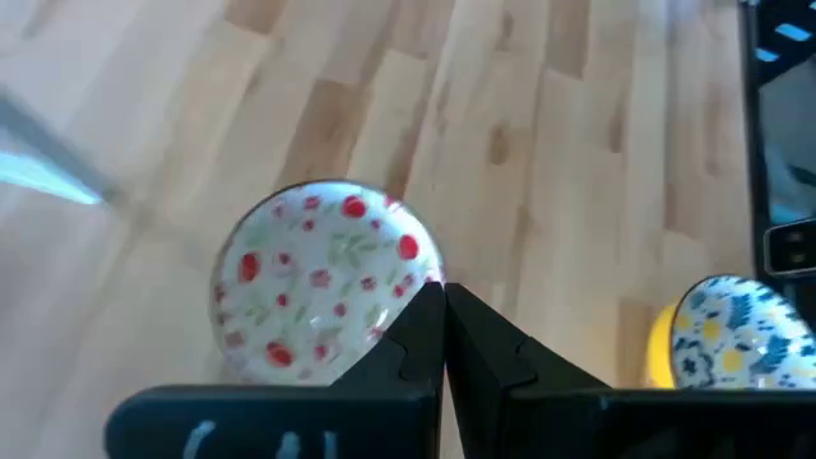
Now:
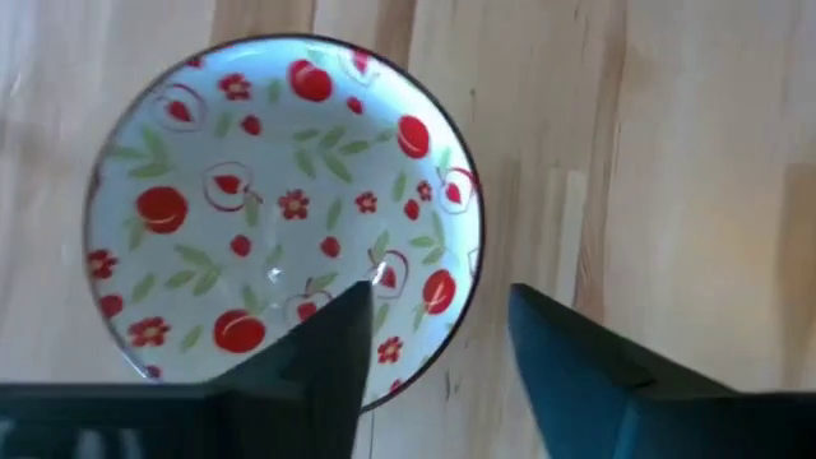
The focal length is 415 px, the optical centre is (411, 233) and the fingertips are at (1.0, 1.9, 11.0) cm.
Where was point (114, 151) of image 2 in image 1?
[242, 227]
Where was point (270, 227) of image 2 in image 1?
[303, 291]
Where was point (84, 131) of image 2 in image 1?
[184, 213]
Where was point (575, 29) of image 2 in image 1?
[501, 199]
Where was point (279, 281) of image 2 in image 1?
[302, 327]
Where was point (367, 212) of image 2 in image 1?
[368, 289]
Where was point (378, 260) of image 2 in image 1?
[371, 322]
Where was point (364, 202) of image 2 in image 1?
[366, 282]
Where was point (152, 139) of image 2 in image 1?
[258, 225]
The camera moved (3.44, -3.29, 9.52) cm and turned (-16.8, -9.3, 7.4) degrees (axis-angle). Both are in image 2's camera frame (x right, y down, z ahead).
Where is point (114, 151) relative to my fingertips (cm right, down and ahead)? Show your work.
Match in image 1: (242, 227)
Lens distortion: small
With the camera's turn undone = (242, 227) rotated by (16.8, 9.3, -7.4) degrees = (304, 123)
Disparity in x = 304 - 114 = 190 px
Pixels from centre = 304 - 411 = -107 px
Depth = (focal length * move right - pixels from centre * move ahead) / disparity = (415 * 3.44 - (-107) * 9.52) / 190 = (1427.6 - (-1018.64)) / 190 = 2446.24 / 190 = 12.9 cm
Right of the camera: about -9.4 cm
Down from the camera: about -2.6 cm
Offset = (right, down, depth) - fingertips = (-9.4, -2.6, 12.9) - (1.0, 1.9, 11.0) = (-10.4, -4.5, 1.9) cm
Between the fingers? no
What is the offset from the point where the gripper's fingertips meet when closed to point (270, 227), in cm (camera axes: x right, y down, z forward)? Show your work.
Match in image 1: (303, 291)
Lens distortion: small
With the camera's turn undone = (303, 291) rotated by (16.8, 9.3, -7.4) degrees = (373, 177)
Disparity in x = 373 - 270 = 103 px
Pixels from centre = 373 - 411 = -38 px
Depth = (focal length * move right - pixels from centre * move ahead) / disparity = (415 * 3.44 - (-38) * 9.52) / 103 = (1427.6 - (-361.76)) / 103 = 1789.36 / 103 = 17.4 cm
Right of the camera = (x - centre x) * depth / focal length = (270 - 411) * 17.4 / 415 = -5.9 cm
Down from the camera = (y - centre y) * depth / focal length = (227 - 233) * 17.4 / 415 = -0.3 cm
Offset = (right, down, depth) - fingertips = (-5.9, -0.3, 17.4) - (1.0, 1.9, 11.0) = (-6.9, -2.2, 6.4) cm
Between the fingers? no
